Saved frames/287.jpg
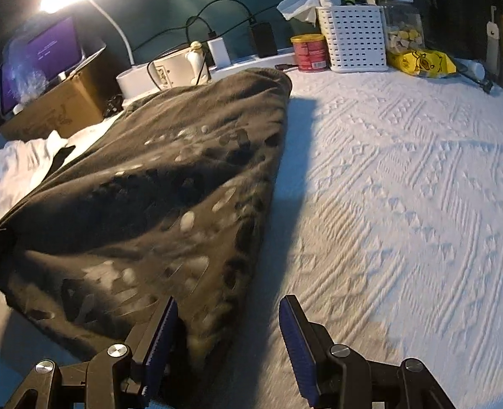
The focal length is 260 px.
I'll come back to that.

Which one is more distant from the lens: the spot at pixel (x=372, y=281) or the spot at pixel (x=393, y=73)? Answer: the spot at pixel (x=393, y=73)
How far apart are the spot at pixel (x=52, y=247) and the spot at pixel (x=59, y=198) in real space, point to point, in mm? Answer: 37 mm
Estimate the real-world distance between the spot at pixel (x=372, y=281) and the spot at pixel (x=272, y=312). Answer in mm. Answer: 58 mm
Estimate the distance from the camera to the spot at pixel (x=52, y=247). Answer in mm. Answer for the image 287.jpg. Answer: 149 mm
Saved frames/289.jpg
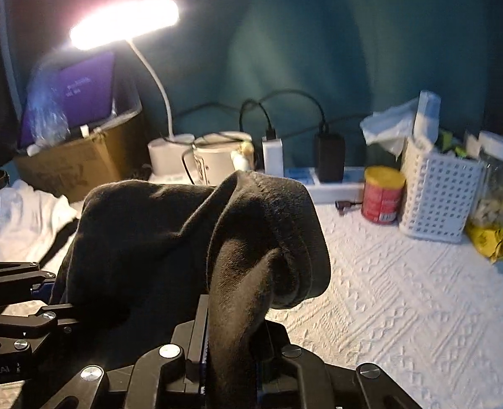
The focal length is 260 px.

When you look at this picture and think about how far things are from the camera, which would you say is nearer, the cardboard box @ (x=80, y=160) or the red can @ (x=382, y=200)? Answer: the red can
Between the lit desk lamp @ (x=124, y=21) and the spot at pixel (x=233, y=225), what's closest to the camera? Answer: the spot at pixel (x=233, y=225)
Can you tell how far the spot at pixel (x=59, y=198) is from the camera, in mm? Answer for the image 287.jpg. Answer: 156 mm
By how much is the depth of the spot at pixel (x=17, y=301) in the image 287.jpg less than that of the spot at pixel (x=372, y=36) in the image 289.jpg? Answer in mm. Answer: 133 mm
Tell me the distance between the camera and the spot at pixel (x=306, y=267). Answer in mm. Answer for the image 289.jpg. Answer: 101 mm
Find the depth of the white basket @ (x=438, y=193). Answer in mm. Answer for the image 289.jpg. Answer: 251 mm
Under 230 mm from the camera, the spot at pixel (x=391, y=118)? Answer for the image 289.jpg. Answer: no
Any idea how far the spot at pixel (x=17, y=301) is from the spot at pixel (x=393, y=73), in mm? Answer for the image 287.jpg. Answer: 531 mm
